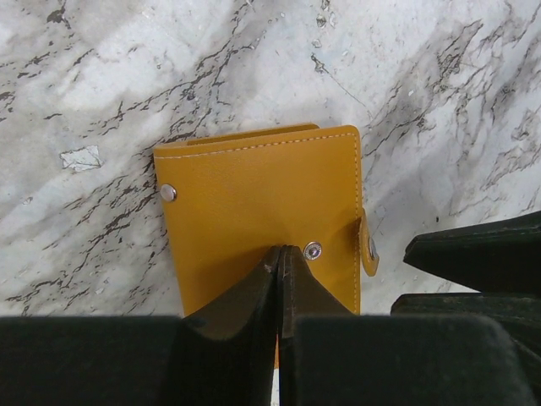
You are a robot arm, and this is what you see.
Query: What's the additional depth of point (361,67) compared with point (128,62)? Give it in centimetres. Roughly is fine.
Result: 4 cm.
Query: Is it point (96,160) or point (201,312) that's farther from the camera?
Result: Point (96,160) is farther.
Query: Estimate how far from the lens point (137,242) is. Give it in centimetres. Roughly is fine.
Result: About 14 cm.
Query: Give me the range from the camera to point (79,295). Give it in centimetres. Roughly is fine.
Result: I'd estimate 14 cm.
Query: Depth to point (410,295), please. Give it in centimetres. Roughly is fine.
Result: Maybe 13 cm.
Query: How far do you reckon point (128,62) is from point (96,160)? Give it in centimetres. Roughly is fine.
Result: Somewhere around 3 cm.
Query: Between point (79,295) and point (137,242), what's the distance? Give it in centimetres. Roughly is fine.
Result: It's about 3 cm.
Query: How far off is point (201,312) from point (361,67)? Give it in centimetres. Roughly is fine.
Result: Around 13 cm, point to point.
